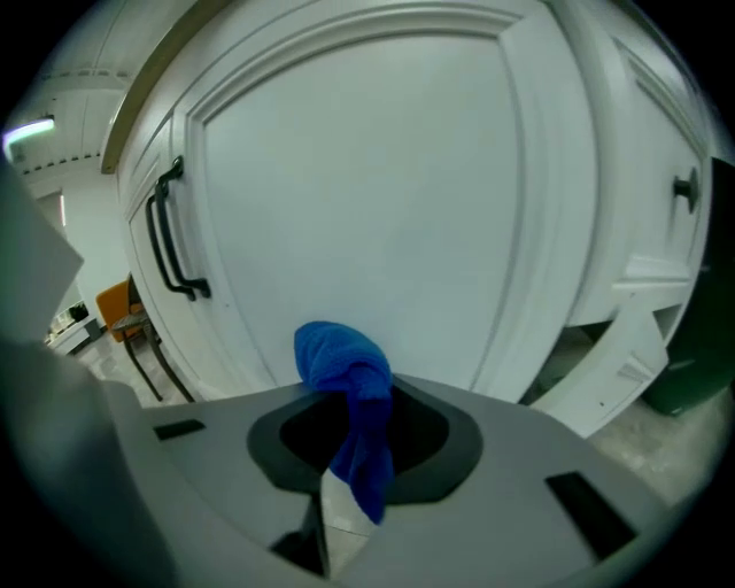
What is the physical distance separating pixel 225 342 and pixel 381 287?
0.18 meters

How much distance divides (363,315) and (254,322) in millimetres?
95

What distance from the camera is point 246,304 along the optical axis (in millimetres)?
121

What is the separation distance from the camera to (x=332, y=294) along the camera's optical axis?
0.329ft

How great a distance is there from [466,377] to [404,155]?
14.0cm

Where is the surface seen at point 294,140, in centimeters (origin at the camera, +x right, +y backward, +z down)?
(-3.7, -6.7, -7.5)

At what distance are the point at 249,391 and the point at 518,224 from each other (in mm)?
321

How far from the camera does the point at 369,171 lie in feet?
0.23

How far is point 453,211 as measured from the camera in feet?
0.23

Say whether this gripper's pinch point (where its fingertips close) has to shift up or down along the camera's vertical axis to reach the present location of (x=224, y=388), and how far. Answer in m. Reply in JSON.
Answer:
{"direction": "down", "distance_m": 0.123}

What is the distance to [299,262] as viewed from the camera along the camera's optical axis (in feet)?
0.31

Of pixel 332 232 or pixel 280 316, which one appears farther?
pixel 280 316

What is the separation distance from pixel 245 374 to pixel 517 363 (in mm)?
273

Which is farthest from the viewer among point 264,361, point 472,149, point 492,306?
point 264,361

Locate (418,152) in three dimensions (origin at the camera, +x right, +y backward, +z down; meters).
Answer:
(0.022, -0.061, -0.059)

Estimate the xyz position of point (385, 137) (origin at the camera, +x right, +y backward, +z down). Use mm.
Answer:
(7, -61, -67)

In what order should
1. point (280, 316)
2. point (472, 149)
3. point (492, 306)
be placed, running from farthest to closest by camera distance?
point (280, 316), point (492, 306), point (472, 149)

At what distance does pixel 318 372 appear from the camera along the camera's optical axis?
0.08 m

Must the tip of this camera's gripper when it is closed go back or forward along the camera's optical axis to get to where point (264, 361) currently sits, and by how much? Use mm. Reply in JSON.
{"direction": "forward", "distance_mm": 42}

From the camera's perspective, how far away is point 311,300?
0.10 metres

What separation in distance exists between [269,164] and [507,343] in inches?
6.84

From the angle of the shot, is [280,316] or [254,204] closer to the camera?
[254,204]

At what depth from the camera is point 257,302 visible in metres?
0.12

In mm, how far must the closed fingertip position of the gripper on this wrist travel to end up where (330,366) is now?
35

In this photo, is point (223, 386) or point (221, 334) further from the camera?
point (223, 386)

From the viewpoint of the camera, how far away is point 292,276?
0.330ft

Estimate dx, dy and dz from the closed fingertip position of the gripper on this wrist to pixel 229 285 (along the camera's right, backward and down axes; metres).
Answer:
(-0.104, -0.010, -0.057)
